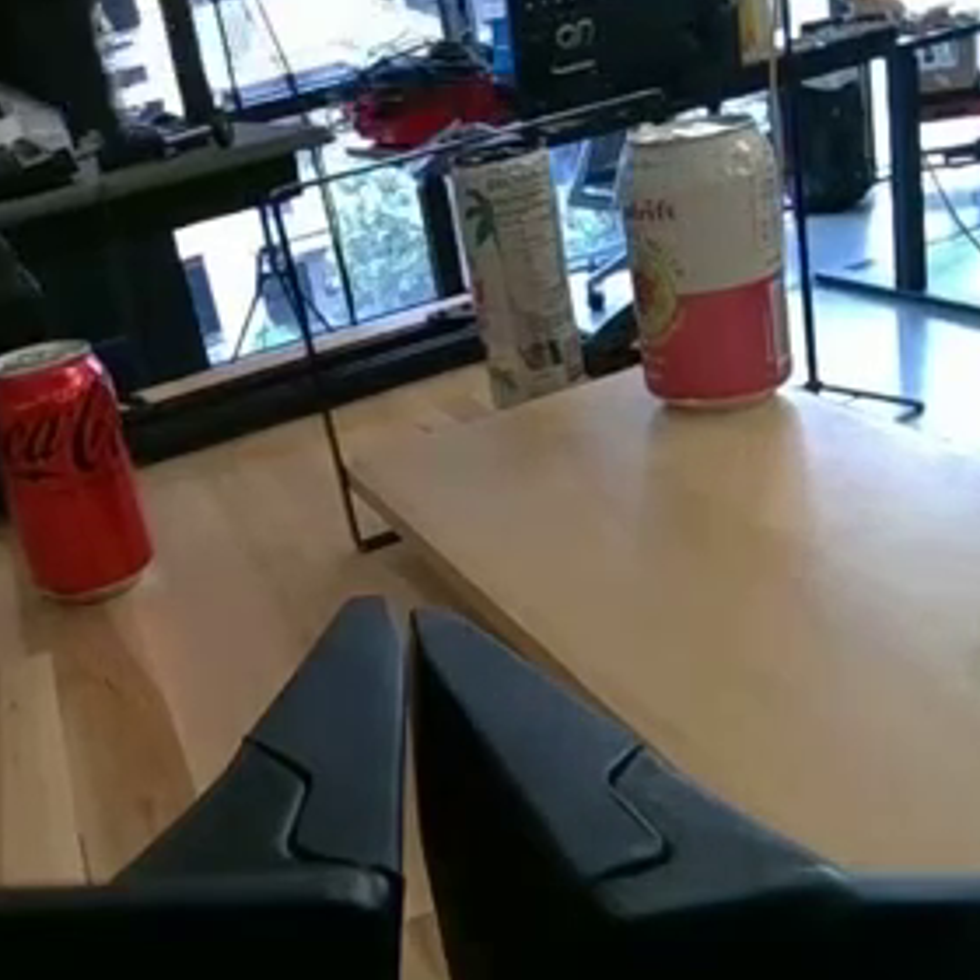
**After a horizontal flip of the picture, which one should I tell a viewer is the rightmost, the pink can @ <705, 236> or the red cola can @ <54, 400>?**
the red cola can

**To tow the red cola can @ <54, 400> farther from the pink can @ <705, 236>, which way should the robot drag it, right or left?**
left

